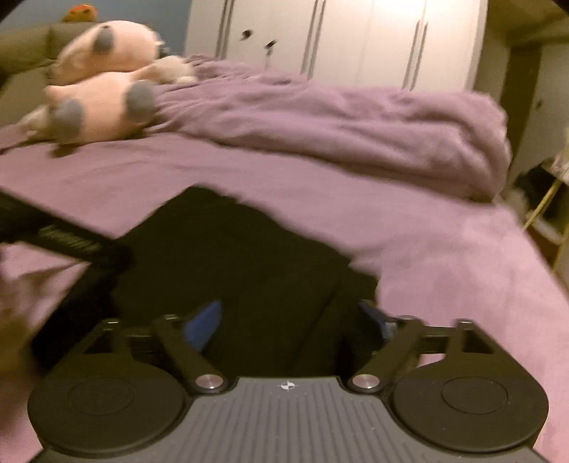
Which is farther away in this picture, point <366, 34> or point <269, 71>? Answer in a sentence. Point <366, 34> lies farther out.
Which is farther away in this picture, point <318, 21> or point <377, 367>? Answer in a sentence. Point <318, 21> lies farther out.
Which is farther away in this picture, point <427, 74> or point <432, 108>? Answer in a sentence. Point <427, 74> lies farther out.
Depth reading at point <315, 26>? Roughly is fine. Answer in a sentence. The camera is 1.5 meters from point <315, 26>.
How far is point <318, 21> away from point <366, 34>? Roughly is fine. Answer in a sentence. That's roughly 0.4 meters.
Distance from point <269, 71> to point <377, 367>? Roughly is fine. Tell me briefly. Straight line: 1.0 meters.
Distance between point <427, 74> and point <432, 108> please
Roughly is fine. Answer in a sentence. I'd say 1.5 meters.
